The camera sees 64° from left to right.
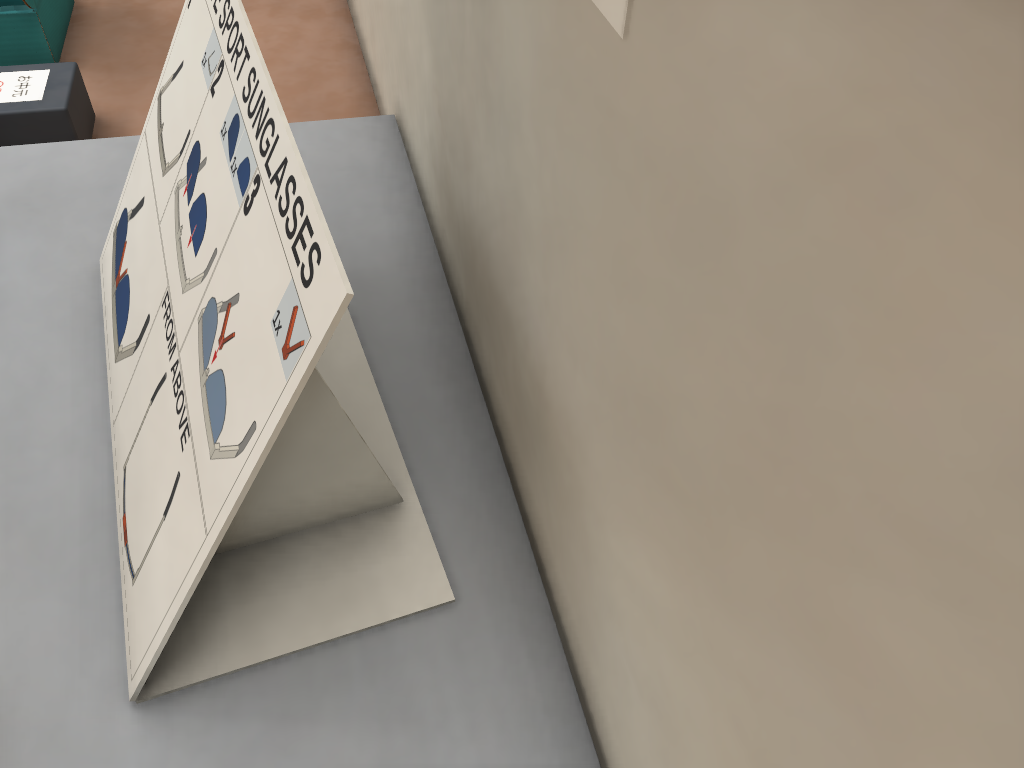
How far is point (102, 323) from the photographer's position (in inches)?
26.53

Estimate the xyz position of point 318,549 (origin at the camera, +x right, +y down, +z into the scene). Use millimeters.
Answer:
(-127, 109, 533)

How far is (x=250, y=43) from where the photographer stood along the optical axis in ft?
1.500

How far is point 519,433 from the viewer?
0.538 m

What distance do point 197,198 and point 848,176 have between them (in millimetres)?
425

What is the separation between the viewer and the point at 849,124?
169 millimetres

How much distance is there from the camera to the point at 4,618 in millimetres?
493

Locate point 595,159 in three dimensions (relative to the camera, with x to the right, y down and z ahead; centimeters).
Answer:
(3.3, -8.8, 31.9)

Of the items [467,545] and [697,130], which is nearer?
[697,130]

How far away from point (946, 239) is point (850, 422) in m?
0.051

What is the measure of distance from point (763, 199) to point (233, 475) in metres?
0.275

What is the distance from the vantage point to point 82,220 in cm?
76.9

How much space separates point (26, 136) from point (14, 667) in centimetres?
69.5

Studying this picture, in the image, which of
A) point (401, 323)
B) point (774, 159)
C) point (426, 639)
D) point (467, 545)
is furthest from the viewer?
point (401, 323)

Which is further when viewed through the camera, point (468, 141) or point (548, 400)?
point (468, 141)

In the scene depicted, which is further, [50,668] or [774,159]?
[50,668]

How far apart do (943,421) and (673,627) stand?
182 millimetres

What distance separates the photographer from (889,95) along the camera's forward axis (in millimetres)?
156

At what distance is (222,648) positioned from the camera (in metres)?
0.483

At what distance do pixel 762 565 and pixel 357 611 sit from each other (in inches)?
12.95

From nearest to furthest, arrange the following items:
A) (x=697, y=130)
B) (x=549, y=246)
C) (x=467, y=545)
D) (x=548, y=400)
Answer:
(x=697, y=130) < (x=549, y=246) < (x=548, y=400) < (x=467, y=545)

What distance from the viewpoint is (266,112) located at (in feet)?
1.370

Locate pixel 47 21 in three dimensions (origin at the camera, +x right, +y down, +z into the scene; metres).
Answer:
(-0.641, -0.500, 1.120)
